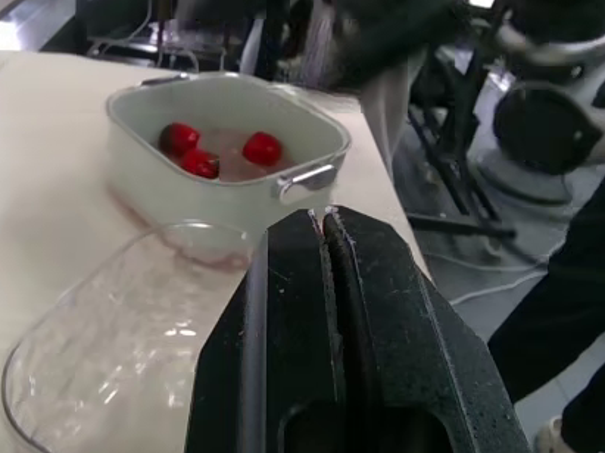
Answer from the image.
Prompt: How much depth separates the point at (111, 377) from the point at (175, 90) in mm?
Response: 156 mm

Prompt: Find the real distance, not the image one, between the point at (278, 118) and the point at (215, 105). In mm, please.
Response: 56 mm

Prompt: Check whether the point at (404, 253) lies at a greater depth than the point at (278, 118).
Response: no

Prompt: Between the point at (411, 325) and the point at (223, 264), what's closest to the camera?
Response: the point at (411, 325)

Prompt: Tell me the distance between the camera and the point at (215, 105). In mm, please.
Response: 491 mm

